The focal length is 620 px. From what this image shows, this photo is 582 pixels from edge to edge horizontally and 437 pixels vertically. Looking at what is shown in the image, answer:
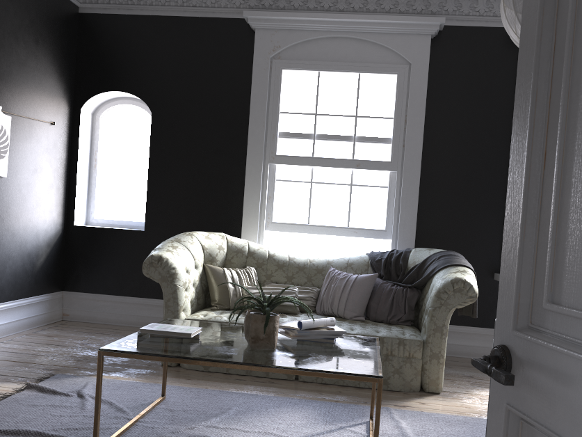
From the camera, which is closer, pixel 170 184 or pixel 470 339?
pixel 470 339

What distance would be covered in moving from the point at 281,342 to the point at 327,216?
10.2 feet

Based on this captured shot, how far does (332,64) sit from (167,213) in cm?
241

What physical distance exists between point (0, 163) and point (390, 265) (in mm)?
3732

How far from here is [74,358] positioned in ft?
17.1

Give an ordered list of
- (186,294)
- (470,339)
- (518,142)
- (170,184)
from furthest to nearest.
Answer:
(170,184), (470,339), (186,294), (518,142)

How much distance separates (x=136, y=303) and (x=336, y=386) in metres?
2.93

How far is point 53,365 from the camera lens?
4.94 meters

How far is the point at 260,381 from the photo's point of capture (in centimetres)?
487

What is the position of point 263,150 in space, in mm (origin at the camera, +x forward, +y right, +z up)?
(6626, -296, 721)

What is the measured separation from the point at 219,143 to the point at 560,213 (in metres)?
5.79

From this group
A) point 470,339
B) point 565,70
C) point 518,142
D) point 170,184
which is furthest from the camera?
point 170,184

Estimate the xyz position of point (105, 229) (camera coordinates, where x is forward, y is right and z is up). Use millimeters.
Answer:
(6977, -2093, -124)

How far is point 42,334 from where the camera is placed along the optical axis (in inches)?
241

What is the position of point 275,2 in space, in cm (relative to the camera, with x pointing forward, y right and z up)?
(673, -17, 231)

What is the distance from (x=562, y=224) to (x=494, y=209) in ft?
17.9

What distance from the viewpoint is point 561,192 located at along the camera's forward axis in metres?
1.25

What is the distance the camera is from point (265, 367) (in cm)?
303

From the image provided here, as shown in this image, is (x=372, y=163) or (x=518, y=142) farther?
(x=372, y=163)

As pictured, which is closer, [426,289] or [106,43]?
[426,289]

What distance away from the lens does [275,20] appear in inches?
259

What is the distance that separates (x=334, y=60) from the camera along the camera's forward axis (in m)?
6.59

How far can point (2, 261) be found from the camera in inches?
230
